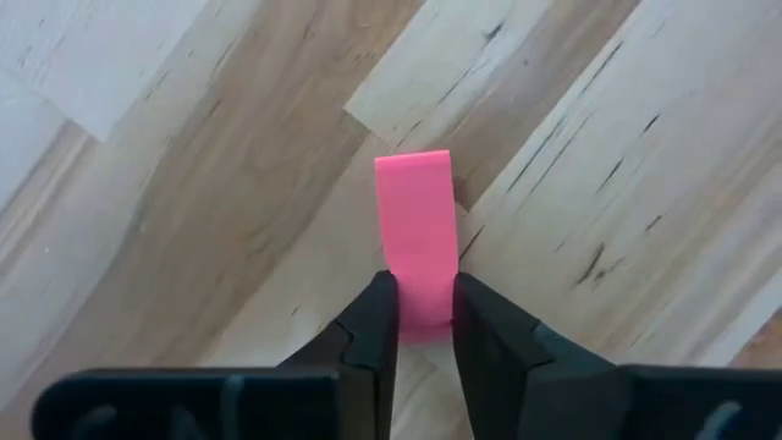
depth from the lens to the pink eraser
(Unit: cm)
9.8 centimetres
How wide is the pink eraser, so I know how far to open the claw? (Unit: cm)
1.8 centimetres
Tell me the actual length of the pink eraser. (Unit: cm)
4.7 centimetres
